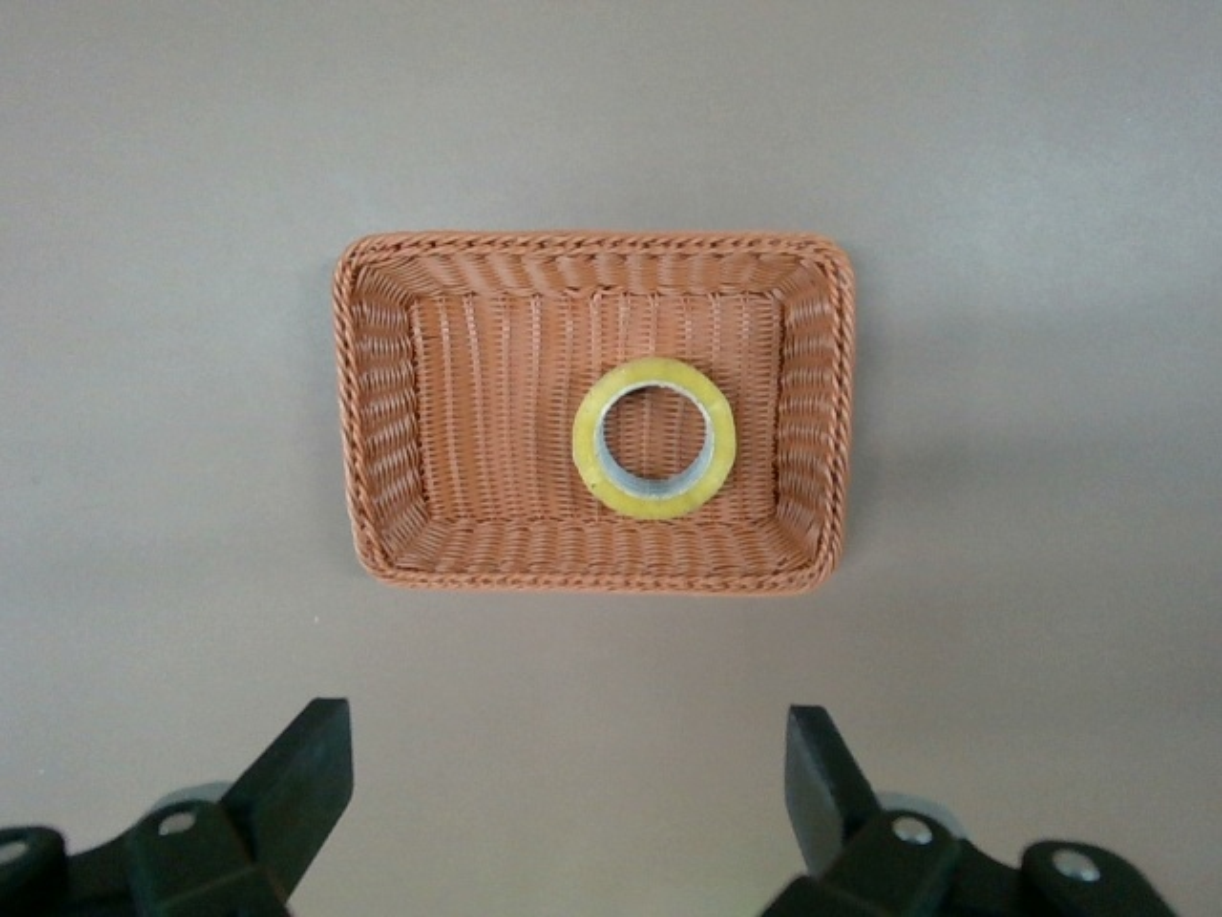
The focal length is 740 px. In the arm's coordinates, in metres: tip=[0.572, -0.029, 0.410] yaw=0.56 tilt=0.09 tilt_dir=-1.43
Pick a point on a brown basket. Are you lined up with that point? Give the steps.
Brown basket: at (472, 339)
Where the gripper would land: (622, 459)
Offset right in the image ≈ -0.110 m
Offset up in the image ≈ 0.092 m
Image right, in the arm's axes = (cos(yaw), sin(yaw)) = (cos(0.56), sin(0.56)) = (0.847, 0.531)
Image up, in the arm's axes = (-sin(yaw), cos(yaw)) = (-0.531, 0.847)
Move = offset right * image right + offset up * image up = -0.110 * (0.847, 0.531) + 0.092 * (-0.531, 0.847) = (-0.142, 0.020) m
Goal = tip + move = (0.572, -0.029) + (-0.142, 0.020) = (0.430, -0.009) m
Length of the move = sqrt((-0.142)^2 + 0.020^2) = 0.143 m
Lined up (within 0.02 m)? 0.143 >= 0.02, so no
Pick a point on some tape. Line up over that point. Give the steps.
Tape: at (642, 497)
Where the gripper would land: (622, 459)
Offset right in the image ≈ 0.014 m
Offset up in the image ≈ -0.018 m
Image right, in the arm's axes = (cos(yaw), sin(yaw)) = (cos(0.56), sin(0.56)) = (0.847, 0.531)
Image up, in the arm's axes = (-sin(yaw), cos(yaw)) = (-0.531, 0.847)
Move = offset right * image right + offset up * image up = 0.014 * (0.847, 0.531) + (-0.018) * (-0.531, 0.847) = (0.021, -0.008) m
Goal = tip + move = (0.572, -0.029) + (0.021, -0.008) = (0.593, -0.037) m
Length of the move = sqrt(0.021^2 + (-0.008)^2) = 0.022 m
Lined up already (within 0.02 m)? 0.022 >= 0.02, so no
